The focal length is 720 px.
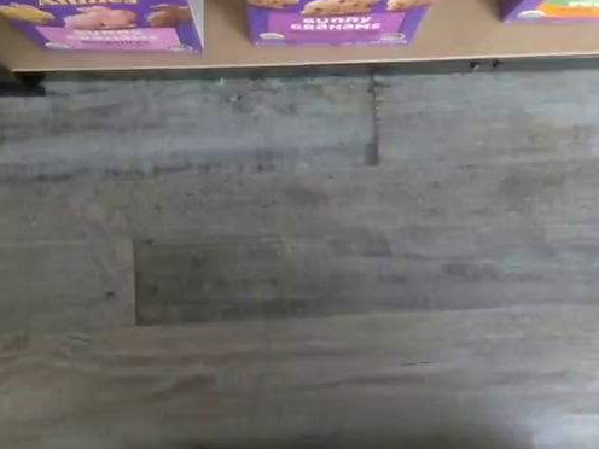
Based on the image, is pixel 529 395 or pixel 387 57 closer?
pixel 387 57

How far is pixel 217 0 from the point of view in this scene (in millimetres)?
642

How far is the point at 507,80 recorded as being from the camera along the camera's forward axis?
71.6 cm

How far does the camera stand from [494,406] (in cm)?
68.8

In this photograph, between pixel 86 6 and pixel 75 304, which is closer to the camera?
pixel 86 6

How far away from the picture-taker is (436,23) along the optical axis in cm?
64.8

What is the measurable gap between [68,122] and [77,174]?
0.052m

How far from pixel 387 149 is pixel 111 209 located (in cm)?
27.2

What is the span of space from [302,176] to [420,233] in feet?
0.412

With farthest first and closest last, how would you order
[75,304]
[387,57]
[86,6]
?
[75,304] → [387,57] → [86,6]

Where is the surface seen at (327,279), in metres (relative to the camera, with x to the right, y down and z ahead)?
(0.027, 0.052, 0.694)

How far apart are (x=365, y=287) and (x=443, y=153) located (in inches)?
5.90

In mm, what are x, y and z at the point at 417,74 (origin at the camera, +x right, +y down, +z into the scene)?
(114, -146, 714)

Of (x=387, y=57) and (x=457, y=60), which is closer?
(x=387, y=57)

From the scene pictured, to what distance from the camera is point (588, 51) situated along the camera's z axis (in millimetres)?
654

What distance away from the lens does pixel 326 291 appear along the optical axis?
69.3 cm

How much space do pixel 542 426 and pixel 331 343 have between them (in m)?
0.209

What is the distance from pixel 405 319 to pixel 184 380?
0.217 metres

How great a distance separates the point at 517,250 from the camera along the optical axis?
2.298 feet

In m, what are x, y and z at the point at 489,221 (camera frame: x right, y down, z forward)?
(0.181, -0.003, 0.702)

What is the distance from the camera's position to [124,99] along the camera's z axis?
0.706 meters

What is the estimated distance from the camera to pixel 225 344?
0.688m

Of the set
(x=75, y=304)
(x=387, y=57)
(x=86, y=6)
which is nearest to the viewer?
(x=86, y=6)
